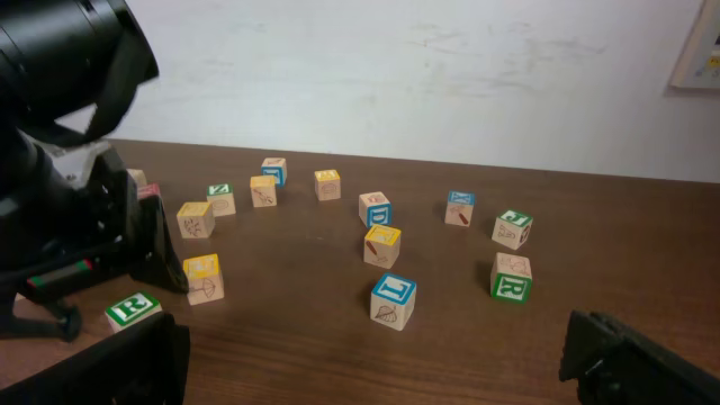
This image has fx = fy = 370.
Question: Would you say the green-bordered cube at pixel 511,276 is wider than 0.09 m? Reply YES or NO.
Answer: NO

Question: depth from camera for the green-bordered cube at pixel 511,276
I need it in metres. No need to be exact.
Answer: 0.33

